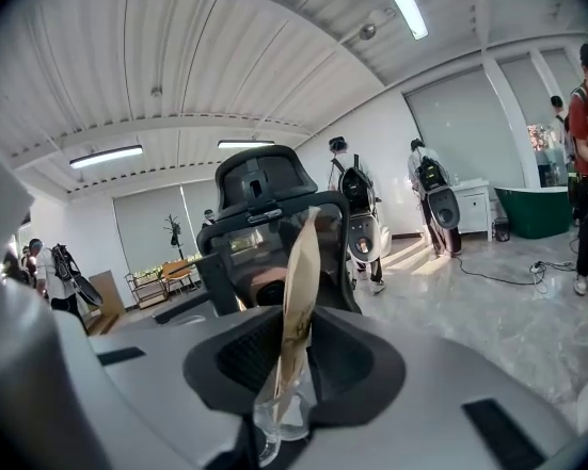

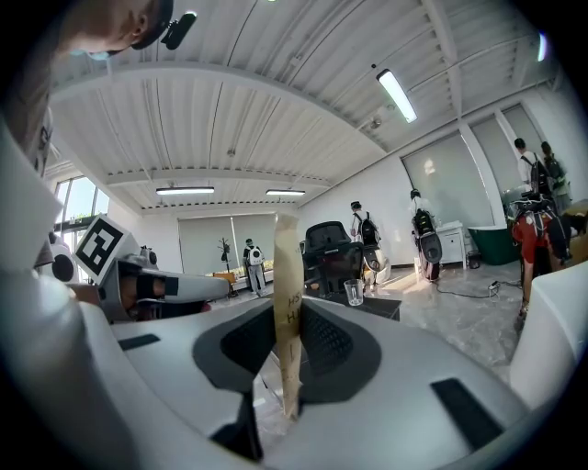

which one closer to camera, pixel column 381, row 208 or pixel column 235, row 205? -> Pixel column 381, row 208.
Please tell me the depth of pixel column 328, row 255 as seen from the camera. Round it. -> Approximately 0.9 m.
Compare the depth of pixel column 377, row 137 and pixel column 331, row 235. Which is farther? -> Pixel column 377, row 137.
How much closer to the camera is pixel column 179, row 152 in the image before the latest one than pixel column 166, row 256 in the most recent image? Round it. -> 0.4 m.
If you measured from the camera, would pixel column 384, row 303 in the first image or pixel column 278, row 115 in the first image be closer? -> Pixel column 384, row 303 in the first image.
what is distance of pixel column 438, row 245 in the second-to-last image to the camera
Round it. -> Approximately 1.7 m.
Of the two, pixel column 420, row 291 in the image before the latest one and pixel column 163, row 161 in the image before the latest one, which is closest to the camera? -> Pixel column 420, row 291 in the image before the latest one.
